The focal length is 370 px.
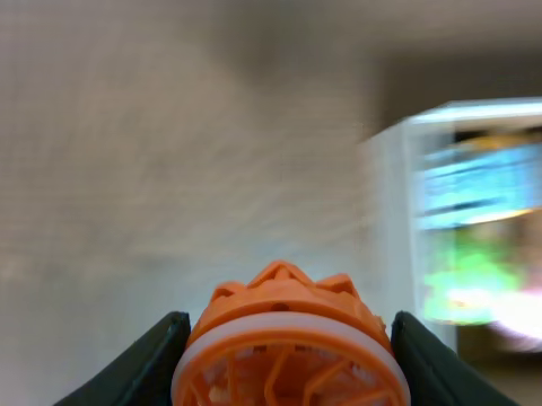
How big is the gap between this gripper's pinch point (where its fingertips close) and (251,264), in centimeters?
18.9

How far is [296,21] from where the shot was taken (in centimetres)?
27.4

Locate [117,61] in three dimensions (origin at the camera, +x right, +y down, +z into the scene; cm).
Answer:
(-11.3, -10.5, 27.3)

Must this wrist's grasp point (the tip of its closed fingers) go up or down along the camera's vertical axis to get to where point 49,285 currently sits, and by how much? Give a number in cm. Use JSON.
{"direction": "down", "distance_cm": 2.9}

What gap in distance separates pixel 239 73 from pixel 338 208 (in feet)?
0.413

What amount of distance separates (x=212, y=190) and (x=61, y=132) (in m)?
0.120

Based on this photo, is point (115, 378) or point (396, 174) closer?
point (115, 378)

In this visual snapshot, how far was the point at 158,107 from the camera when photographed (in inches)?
10.86

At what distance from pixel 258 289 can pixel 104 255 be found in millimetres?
235

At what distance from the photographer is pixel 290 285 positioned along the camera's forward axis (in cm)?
8.1

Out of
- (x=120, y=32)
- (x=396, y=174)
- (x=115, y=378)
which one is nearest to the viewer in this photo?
(x=115, y=378)

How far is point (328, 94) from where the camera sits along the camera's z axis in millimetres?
277

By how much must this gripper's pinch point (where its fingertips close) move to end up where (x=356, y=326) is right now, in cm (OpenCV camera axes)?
(1.5, -0.9, -2.2)

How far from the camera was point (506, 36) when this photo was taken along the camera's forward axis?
0.277 m

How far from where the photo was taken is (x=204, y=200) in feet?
0.919

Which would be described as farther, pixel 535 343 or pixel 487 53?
pixel 487 53

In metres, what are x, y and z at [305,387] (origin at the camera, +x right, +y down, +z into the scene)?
(0.007, 0.036, 0.071)

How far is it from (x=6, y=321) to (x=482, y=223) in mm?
349

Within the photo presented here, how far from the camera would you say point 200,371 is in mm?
72

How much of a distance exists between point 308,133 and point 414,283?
0.132m

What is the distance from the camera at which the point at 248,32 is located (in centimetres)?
27.4

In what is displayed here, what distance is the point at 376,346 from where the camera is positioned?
7.0cm

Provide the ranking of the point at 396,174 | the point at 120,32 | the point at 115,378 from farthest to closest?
1. the point at 120,32
2. the point at 396,174
3. the point at 115,378

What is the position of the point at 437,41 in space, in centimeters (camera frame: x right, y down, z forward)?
(12.8, -12.5, 27.6)

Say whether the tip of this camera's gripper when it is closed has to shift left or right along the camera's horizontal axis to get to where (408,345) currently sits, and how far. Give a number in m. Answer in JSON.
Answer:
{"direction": "right", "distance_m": 0.025}

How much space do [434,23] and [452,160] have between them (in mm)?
132
